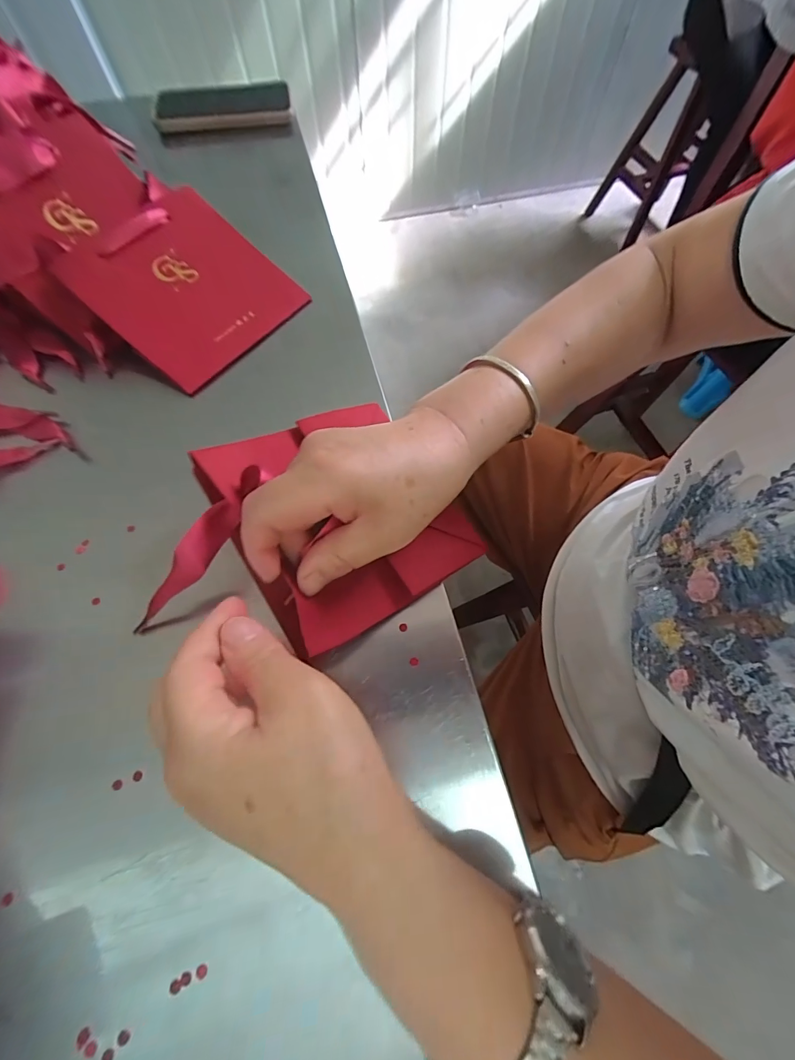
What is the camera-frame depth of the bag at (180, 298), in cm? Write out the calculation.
Edges: (52, 266), (309, 300)
Real size across the line of sight ≈ 21.5 cm
Apparent size = √((309 − 52)² + (300 − 266)²) = 259 px
Focal length ≈ 400 px
Distance = focal length × real size / apparent size = 400 × 21.5 / 259 = 33.2 cm
